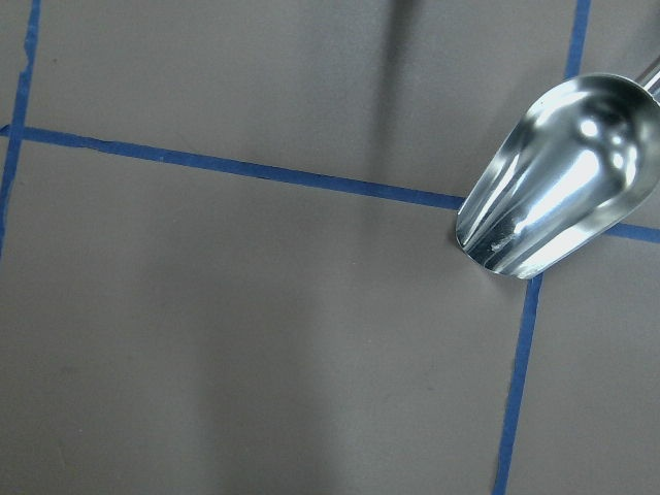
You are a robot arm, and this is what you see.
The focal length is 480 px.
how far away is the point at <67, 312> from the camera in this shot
Around 36.1 cm
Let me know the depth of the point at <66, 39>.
Around 35.9 cm
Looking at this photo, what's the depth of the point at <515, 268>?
Around 33.5 cm
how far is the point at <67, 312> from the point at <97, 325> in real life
Around 2.5 cm
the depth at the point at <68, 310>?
Around 36.1 cm
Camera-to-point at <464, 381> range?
Around 35.3 cm
